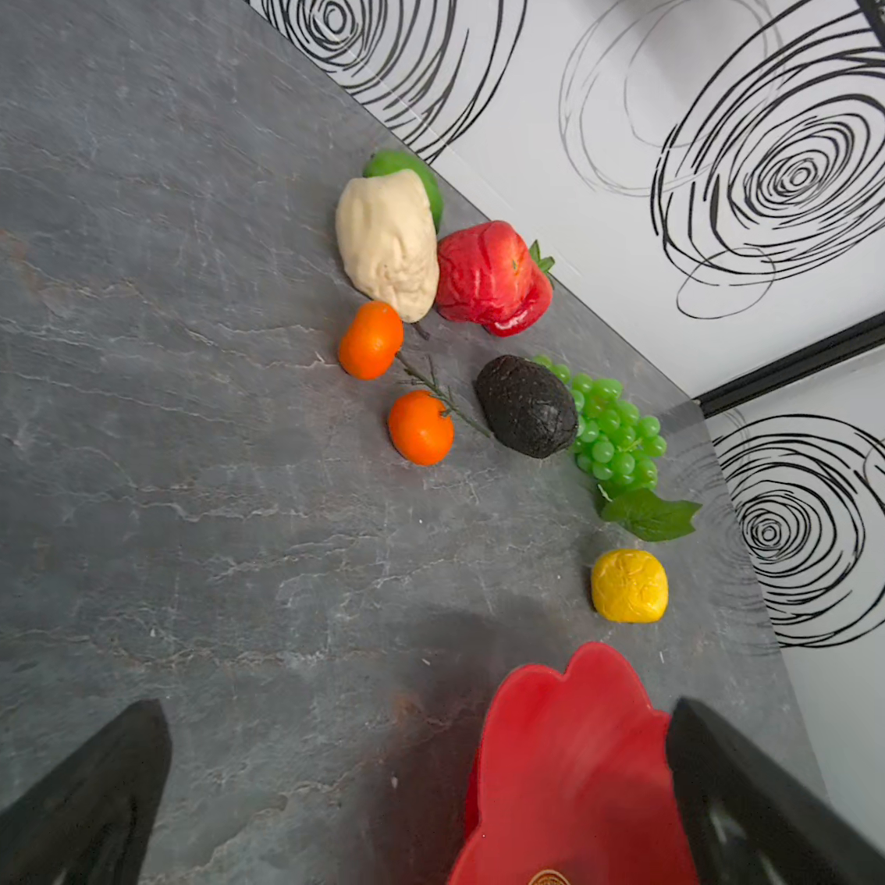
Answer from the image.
Would shoving the yellow lemon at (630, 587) rightward bring it closer to the middle of the picture?
Answer:
No.
If this photo were cut into a left photo and a right photo, which one, left or right, would the yellow lemon mostly fit into?
Answer:
Right.
Scanning the gripper right-to-left across the camera view, does it line up with the dark avocado before or after crossing where it is now?
Answer:
Before.
